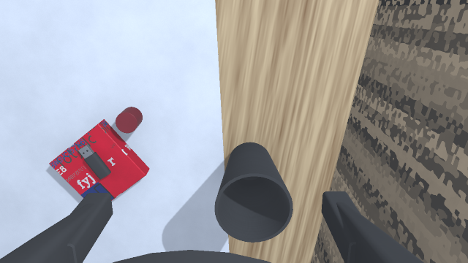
Q1. left or right of the jaws: the cylinder
1: right 2: left
A1. 2

Q2. With respect to the gripper, is the plug located on the left or on the right?
1: left 2: right
A2. 1

Q3. Forward gap along the tool axis between gripper tips and the plug?
1: 17 centimetres 2: 26 centimetres
A3. 2

Q4. How far does the cup sit to either side of the jaws?
1: right 3 centimetres 2: left 3 centimetres
A4. 1

Q5. Approach-axis distance from fingertips to the cup, please.
1: 41 centimetres 2: 25 centimetres
A5. 2

Q6. what sideways move puts the gripper in line with the box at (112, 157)?
1: right 13 centimetres 2: left 13 centimetres
A6. 2

